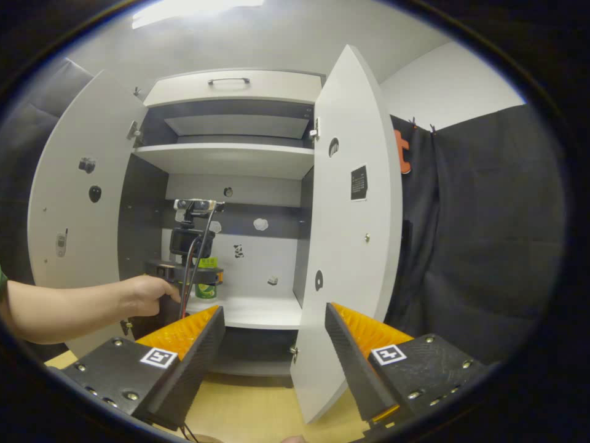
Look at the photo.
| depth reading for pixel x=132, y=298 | 0.199m. |
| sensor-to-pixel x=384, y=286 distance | 0.163m. |
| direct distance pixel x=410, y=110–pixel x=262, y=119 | 1.498m. |
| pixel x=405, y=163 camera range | 0.940m. |
